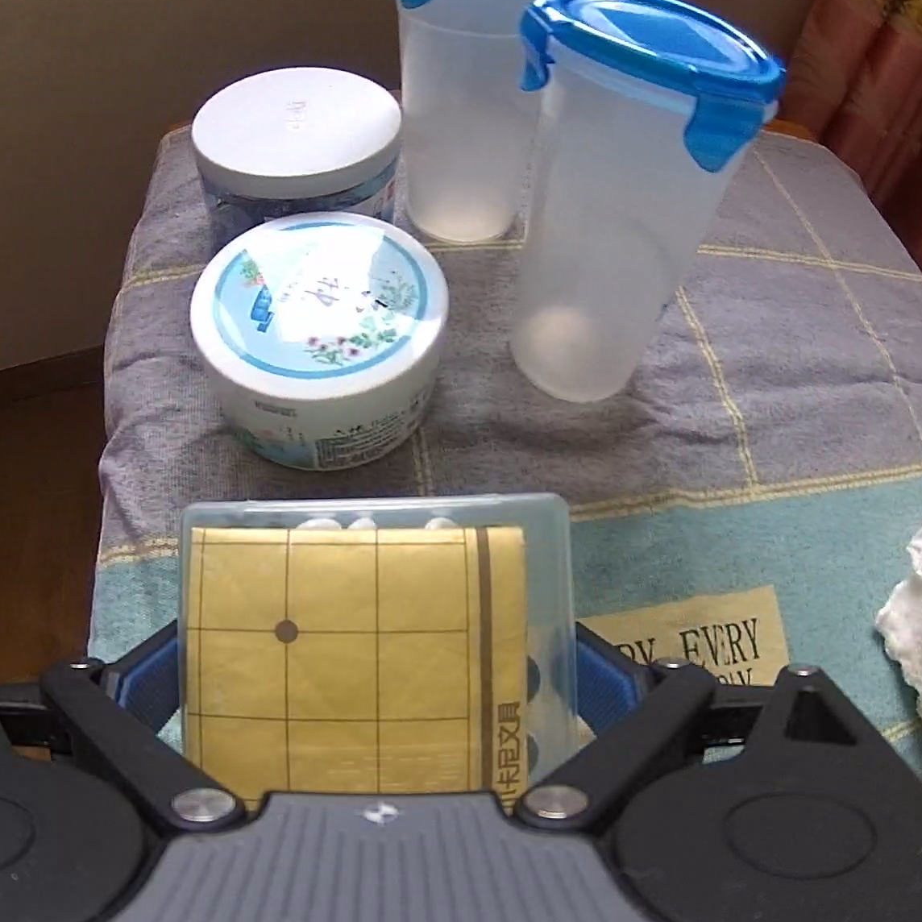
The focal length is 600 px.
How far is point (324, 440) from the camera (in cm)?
22.7
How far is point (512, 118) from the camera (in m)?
0.23
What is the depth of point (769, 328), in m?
0.28
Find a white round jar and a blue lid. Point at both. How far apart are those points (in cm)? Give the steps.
White round jar: pixel (316, 319), depth: about 21.7 cm
Blue lid: pixel (657, 39), depth: about 12.4 cm
Offset across the image: about 12.3 cm
Depth offset = 21.7 - 12.4 = 9.3 cm
Distance = sqrt(offset across the image^2 + depth offset^2) = sqrt(12.3^2 + 9.3^2) = 15.4 cm
